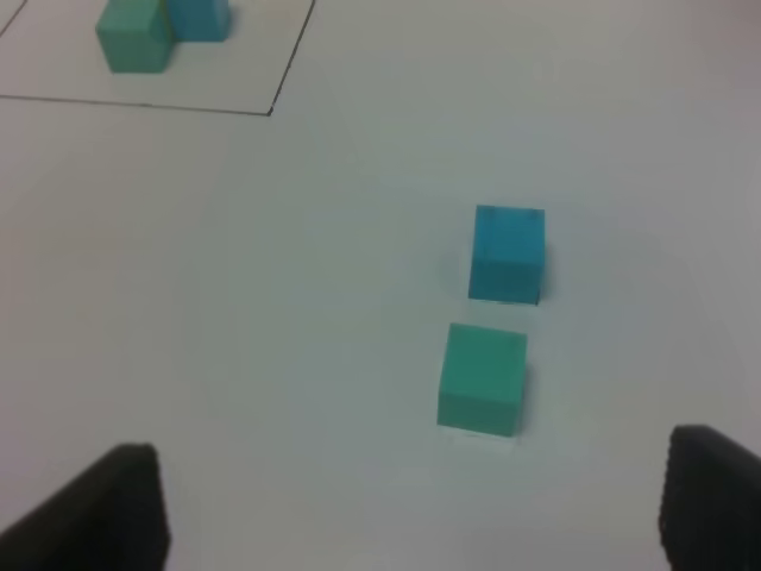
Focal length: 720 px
Is the blue cube less than 39 centimetres away from the gripper tips or not? Answer: yes
